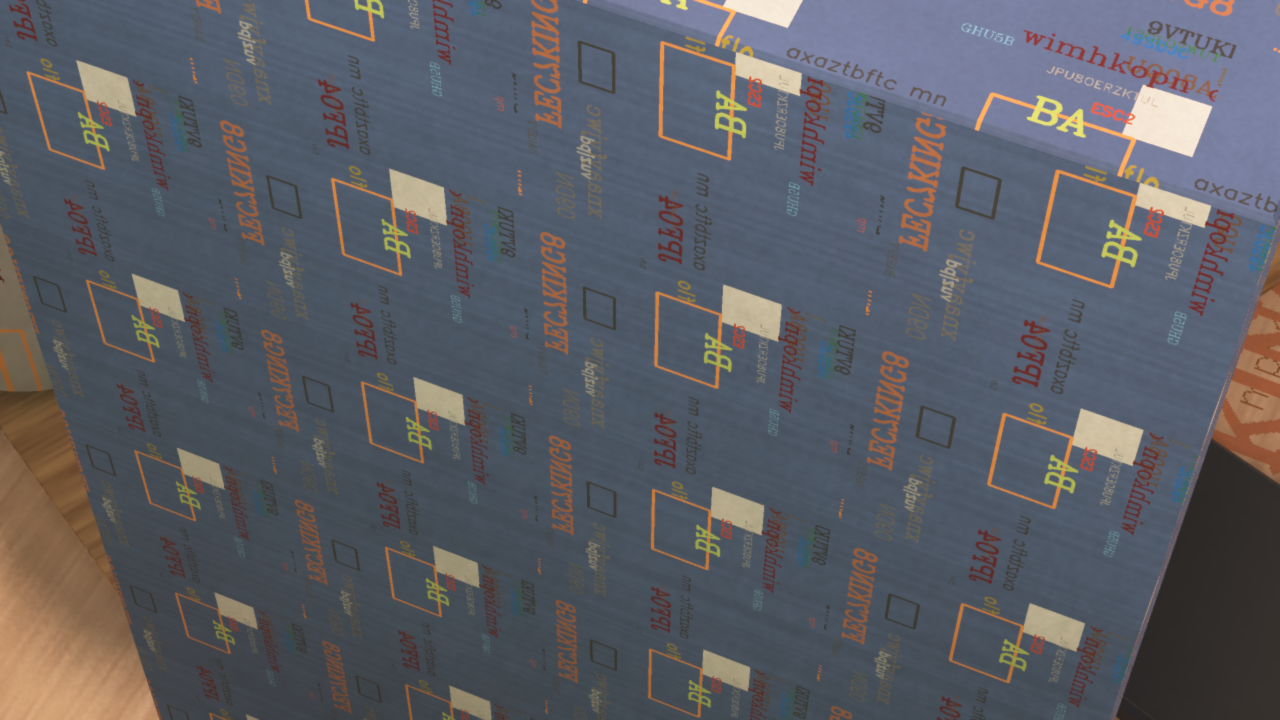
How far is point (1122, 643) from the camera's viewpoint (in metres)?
0.37

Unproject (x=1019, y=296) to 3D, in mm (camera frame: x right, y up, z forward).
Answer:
(48, 8, 315)

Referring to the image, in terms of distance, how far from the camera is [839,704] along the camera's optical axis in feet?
1.36

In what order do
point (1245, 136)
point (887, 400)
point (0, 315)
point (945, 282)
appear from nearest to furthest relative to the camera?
point (1245, 136) < point (945, 282) < point (887, 400) < point (0, 315)

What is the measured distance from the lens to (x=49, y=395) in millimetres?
614

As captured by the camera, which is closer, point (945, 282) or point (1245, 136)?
point (1245, 136)

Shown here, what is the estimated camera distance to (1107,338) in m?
0.31

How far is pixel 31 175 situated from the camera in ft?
1.29

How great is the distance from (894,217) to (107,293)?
0.506 feet

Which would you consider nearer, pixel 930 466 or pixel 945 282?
pixel 945 282

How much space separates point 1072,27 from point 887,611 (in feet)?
0.38

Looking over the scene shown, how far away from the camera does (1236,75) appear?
29.9 cm

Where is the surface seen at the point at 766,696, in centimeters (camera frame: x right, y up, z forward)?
(2.1, -5.7, 42.4)

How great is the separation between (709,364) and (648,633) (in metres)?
0.08

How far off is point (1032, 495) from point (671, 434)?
5.7cm

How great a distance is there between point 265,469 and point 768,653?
0.308 feet

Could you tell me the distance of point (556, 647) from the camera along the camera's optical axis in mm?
443

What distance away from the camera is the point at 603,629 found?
1.411 feet

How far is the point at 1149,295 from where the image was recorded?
305 mm

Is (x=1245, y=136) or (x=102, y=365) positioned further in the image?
(x=102, y=365)

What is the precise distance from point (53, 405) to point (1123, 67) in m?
0.37

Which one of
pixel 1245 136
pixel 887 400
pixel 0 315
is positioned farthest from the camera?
pixel 0 315

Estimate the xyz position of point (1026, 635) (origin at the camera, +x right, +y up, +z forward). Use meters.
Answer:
(0.058, -0.041, 0.376)
